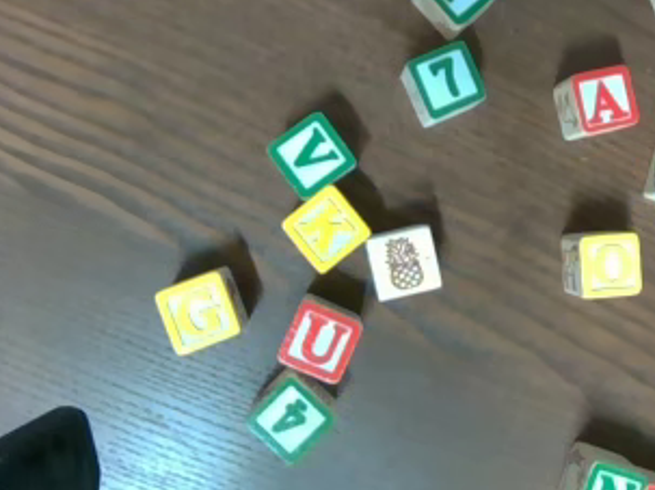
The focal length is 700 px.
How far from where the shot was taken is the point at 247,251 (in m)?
0.355

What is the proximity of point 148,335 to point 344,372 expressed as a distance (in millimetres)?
96

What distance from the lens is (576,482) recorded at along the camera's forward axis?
0.342 meters

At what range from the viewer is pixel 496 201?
1.156ft

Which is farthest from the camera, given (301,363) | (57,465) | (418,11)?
(418,11)

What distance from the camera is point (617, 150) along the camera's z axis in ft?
1.149

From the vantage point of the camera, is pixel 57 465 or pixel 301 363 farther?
pixel 301 363

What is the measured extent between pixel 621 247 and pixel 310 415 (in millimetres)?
166

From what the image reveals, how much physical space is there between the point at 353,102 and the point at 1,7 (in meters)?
0.173

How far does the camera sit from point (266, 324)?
356 mm

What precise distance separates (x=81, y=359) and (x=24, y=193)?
0.084 meters

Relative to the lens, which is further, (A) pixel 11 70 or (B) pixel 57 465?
(A) pixel 11 70

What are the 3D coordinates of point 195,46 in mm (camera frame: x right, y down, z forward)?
(-64, -98, 352)

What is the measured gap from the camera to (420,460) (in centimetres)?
35.8

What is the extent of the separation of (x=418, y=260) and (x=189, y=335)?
0.353ft

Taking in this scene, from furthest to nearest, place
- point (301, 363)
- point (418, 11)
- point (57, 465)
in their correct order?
1. point (418, 11)
2. point (301, 363)
3. point (57, 465)

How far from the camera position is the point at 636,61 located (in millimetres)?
348

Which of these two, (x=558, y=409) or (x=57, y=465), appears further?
(x=558, y=409)

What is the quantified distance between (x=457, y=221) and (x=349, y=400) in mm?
105

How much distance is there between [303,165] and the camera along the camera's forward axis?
1.059 feet

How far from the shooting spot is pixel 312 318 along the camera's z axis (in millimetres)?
325

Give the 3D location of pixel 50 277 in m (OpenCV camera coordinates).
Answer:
(-0.130, 0.015, 0.357)

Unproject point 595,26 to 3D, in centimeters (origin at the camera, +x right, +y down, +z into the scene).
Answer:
(14.1, -11.5, 34.8)
